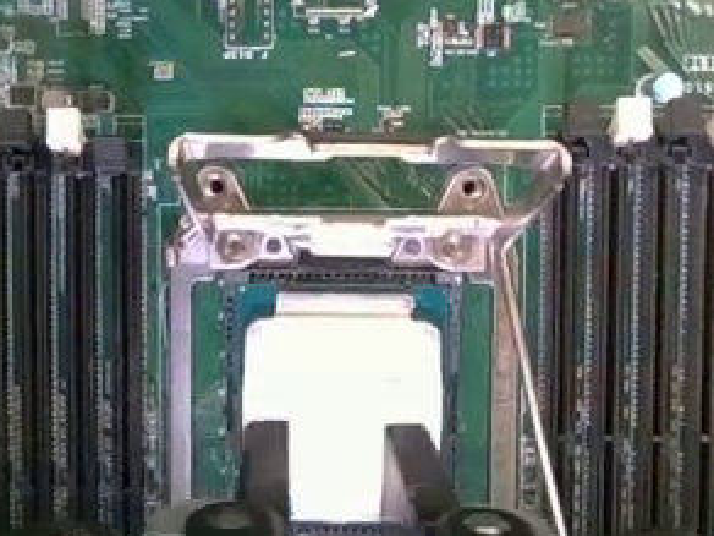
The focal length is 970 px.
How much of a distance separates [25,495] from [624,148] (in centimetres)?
15.0

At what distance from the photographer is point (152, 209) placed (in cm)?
21.0

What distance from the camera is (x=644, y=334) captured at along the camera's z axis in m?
0.215

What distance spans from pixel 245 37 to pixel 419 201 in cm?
5.2

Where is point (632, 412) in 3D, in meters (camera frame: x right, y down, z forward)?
(0.059, 0.031, 0.217)

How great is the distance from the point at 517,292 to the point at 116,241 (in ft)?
0.287

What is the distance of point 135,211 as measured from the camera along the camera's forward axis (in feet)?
0.681

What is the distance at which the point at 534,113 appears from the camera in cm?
21.1

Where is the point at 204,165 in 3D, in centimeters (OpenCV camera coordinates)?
(-3.4, -2.3, 20.9)

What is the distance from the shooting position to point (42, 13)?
0.204m

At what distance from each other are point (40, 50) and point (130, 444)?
0.090m

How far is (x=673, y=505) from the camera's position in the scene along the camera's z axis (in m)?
0.220

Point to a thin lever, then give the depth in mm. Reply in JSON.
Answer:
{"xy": [531, 397], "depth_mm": 217}

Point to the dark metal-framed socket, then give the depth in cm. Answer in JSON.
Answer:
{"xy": [196, 397], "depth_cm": 21.3}

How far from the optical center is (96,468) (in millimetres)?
215

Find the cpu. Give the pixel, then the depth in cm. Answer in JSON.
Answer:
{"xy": [341, 387], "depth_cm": 20.8}

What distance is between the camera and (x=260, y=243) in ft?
0.679
